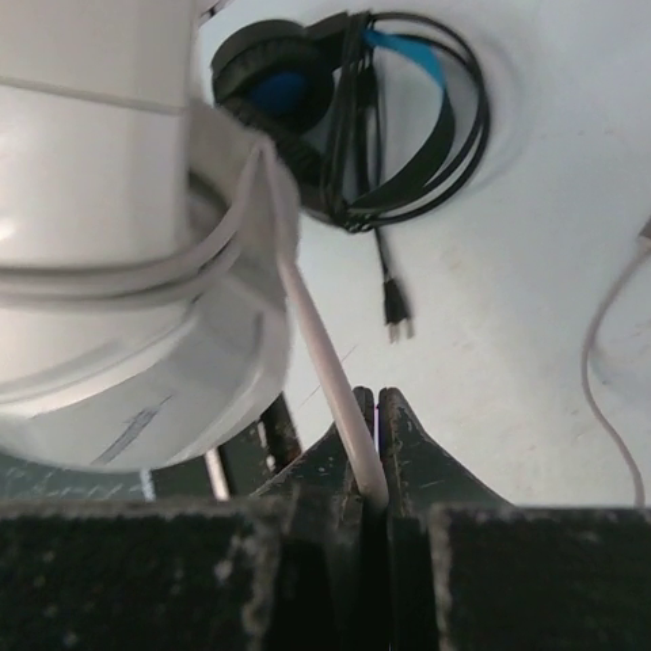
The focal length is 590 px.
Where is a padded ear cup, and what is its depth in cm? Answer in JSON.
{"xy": [300, 155], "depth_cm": 42.7}
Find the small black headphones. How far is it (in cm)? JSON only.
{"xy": [275, 61], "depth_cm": 43.6}
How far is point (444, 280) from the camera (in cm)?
43.3
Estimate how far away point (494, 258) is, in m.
0.42
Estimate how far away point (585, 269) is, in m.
0.39
